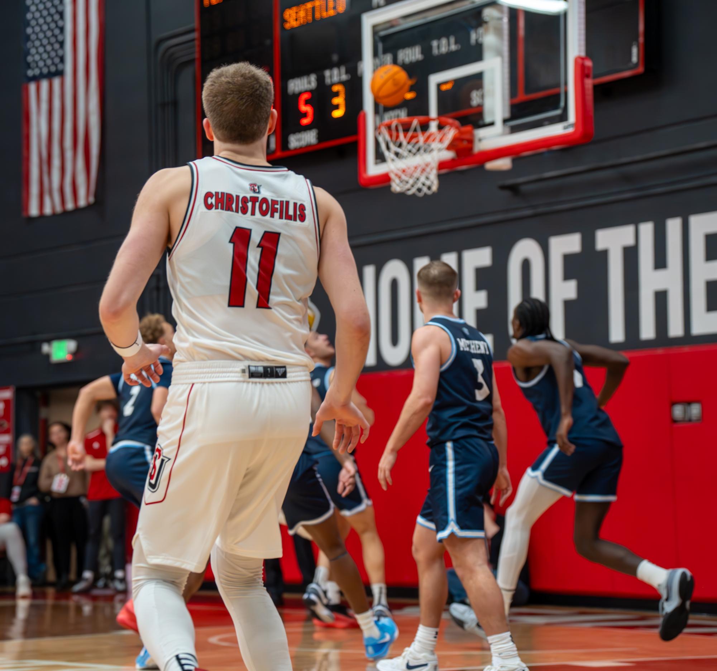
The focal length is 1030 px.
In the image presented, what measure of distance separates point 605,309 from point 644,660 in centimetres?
408

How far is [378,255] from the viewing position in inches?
416

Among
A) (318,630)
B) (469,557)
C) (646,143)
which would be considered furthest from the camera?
(646,143)

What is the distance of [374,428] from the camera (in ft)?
32.0

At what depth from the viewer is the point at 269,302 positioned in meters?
2.98

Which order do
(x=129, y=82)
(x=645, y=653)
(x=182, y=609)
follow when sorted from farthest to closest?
(x=129, y=82), (x=645, y=653), (x=182, y=609)

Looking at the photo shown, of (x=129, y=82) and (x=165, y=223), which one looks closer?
(x=165, y=223)

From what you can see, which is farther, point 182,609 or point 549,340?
point 549,340

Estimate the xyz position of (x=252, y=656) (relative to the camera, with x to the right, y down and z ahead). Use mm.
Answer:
(-315, 954, 3047)

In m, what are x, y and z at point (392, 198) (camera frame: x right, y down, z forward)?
(0.35, -1.41, 10.56)

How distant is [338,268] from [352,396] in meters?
0.39

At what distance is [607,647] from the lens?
5941 millimetres

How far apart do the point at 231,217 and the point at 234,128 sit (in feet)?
0.93

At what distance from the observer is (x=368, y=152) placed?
8836mm

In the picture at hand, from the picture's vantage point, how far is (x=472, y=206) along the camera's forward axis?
993 cm

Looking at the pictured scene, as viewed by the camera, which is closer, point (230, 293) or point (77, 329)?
point (230, 293)

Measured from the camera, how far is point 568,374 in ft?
20.6

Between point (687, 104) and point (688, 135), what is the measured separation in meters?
0.27

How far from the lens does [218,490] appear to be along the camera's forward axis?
112 inches

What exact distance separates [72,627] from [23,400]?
22.8 ft

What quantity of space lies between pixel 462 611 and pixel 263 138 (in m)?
4.56

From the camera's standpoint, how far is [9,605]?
974cm

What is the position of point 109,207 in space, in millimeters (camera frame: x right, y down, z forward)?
(-3215, -1652, 13242)
